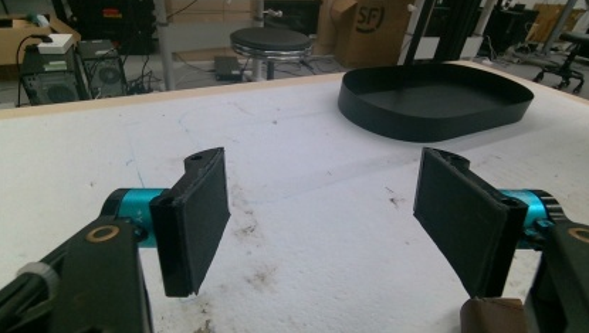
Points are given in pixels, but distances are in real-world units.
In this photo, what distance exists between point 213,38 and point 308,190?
176.7 cm

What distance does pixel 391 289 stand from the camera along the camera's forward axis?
0.18 metres

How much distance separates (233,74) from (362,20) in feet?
3.78

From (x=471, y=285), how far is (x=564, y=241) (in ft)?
0.08

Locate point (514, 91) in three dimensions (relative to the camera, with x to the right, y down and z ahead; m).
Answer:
(0.328, -0.112, 0.454)

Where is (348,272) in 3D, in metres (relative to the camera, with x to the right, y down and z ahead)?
(0.033, 0.065, 0.189)

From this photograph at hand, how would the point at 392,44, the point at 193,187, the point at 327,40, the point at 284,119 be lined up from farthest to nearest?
the point at 327,40
the point at 392,44
the point at 284,119
the point at 193,187

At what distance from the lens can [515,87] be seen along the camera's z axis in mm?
454

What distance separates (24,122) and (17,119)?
11 millimetres

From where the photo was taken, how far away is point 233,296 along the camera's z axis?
0.17 meters

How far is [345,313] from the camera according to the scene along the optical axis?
0.550 feet

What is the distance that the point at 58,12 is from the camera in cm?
219.6

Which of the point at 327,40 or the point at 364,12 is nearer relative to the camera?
the point at 364,12

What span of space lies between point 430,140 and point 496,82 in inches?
9.66

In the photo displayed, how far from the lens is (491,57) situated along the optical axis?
131.88 inches

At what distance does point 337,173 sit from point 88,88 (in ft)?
4.97

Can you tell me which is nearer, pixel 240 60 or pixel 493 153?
pixel 493 153

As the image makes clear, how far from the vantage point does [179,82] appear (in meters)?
2.01

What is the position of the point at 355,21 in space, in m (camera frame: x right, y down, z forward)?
(0.490, -1.164, 2.463)

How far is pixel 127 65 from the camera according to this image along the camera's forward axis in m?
2.10

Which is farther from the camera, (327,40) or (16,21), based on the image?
(327,40)

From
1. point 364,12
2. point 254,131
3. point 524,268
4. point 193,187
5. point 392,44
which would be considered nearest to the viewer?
point 193,187

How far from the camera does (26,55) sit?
1.21 metres
